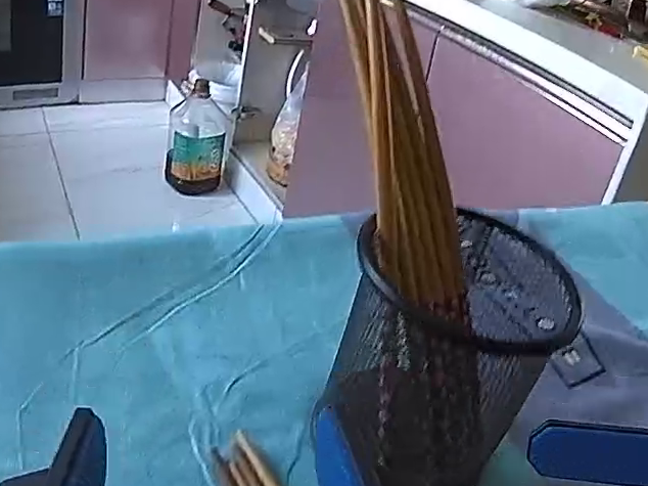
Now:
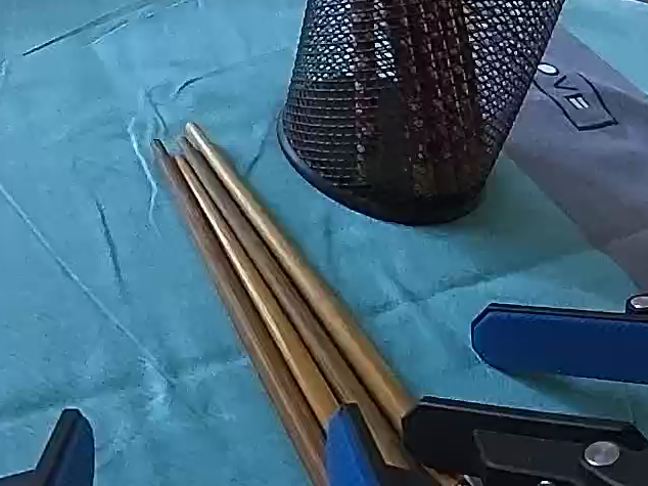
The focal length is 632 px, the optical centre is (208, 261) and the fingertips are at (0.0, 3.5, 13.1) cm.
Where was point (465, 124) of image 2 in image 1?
[467, 430]
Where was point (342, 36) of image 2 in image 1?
[372, 361]
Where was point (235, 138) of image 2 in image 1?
[277, 441]
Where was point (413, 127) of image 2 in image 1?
[424, 443]
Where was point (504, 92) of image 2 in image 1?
[500, 412]
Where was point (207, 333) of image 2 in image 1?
out of view
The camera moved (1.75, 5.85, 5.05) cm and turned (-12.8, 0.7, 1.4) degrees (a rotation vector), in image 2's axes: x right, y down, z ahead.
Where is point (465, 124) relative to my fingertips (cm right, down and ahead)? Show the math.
Match in image 1: (467, 430)
Lens distortion: too large to triangulate
Depth ≈ 17.8 cm
Right of the camera ≈ 7.8 cm
Down from the camera ≈ -4.2 cm
From the fingertips = (right, down, depth) - fingertips = (7.8, -4.2, 17.8) - (0.0, 3.5, 13.1) = (7.8, -7.7, 4.7) cm
If I closed now, would that point be between the fingertips? no
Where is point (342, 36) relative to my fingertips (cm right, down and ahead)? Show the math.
Match in image 1: (372, 361)
Lens distortion: too large to triangulate
Depth ≈ 17.3 cm
Right of the camera ≈ 3.9 cm
Down from the camera ≈ -6.6 cm
From the fingertips = (right, down, depth) - fingertips = (3.9, -6.6, 17.3) - (0.0, 3.5, 13.1) = (3.9, -10.1, 4.2) cm
If I closed now, would that point be between the fingertips? no
